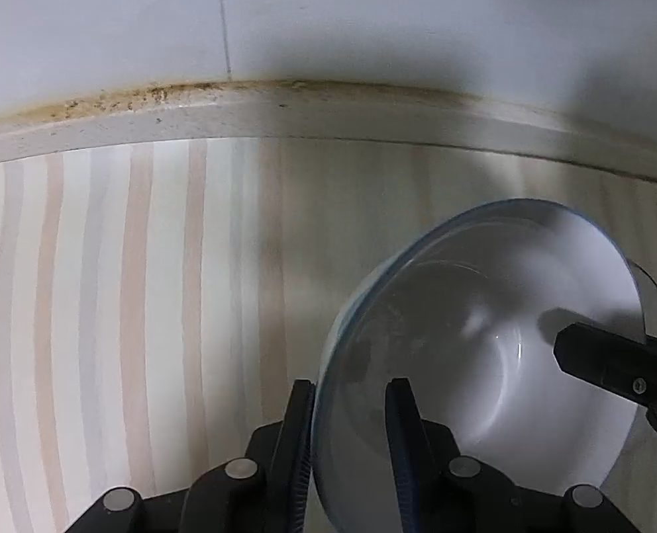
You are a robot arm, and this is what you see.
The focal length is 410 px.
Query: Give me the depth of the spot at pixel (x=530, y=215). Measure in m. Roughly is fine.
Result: The distance from the camera to the spot at pixel (x=530, y=215) is 0.13 metres.
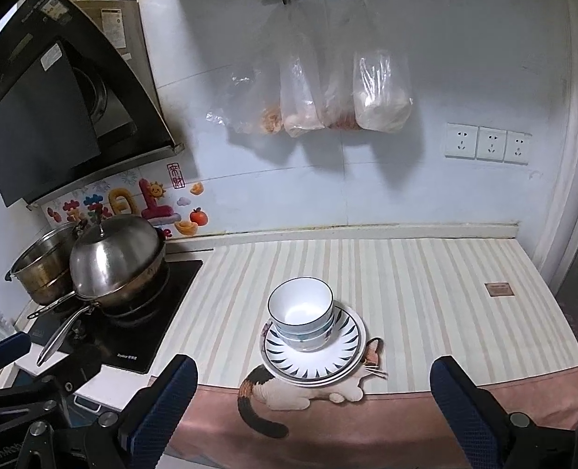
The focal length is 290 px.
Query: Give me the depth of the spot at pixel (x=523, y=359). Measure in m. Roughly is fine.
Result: The distance from the camera to the spot at pixel (x=523, y=359) is 0.38 metres.
